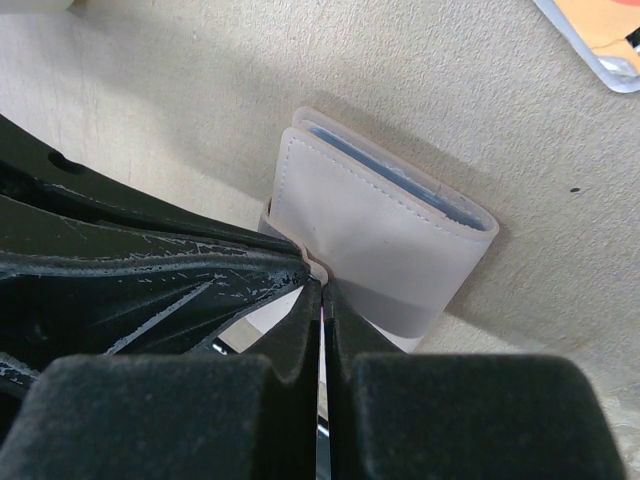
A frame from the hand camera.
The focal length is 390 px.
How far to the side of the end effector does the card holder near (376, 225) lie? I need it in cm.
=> 1.7cm right
